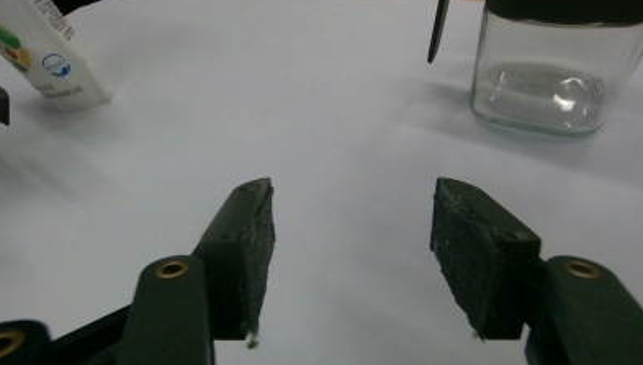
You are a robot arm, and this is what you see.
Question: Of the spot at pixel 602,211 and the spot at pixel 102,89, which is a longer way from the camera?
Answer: The spot at pixel 102,89.

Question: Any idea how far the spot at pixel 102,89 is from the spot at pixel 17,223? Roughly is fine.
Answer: About 135 mm.

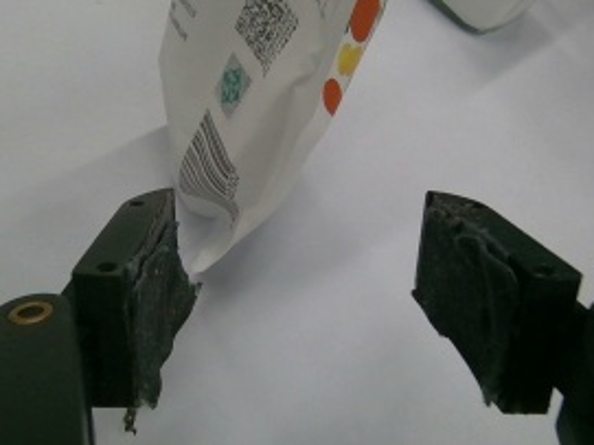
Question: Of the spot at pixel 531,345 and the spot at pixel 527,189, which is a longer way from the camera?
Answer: The spot at pixel 527,189.

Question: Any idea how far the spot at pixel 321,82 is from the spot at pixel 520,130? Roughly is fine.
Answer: About 187 mm.

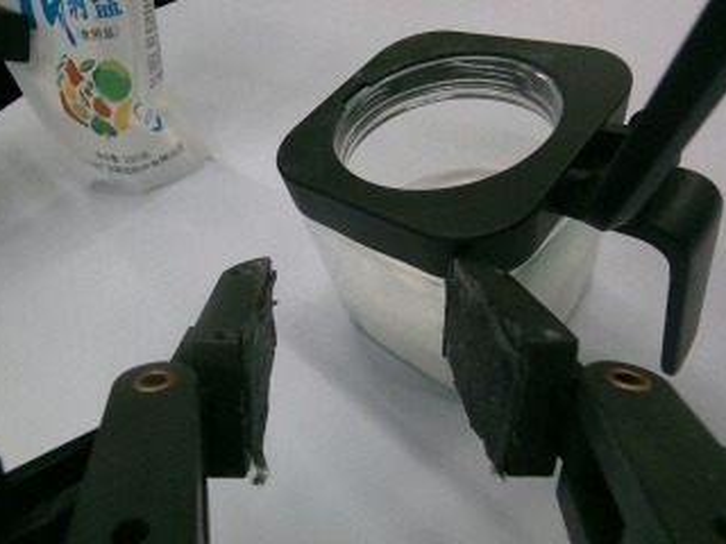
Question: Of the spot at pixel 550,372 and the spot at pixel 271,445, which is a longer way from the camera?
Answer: The spot at pixel 271,445.

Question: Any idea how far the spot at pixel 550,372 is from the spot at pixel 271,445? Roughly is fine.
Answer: About 121 mm.

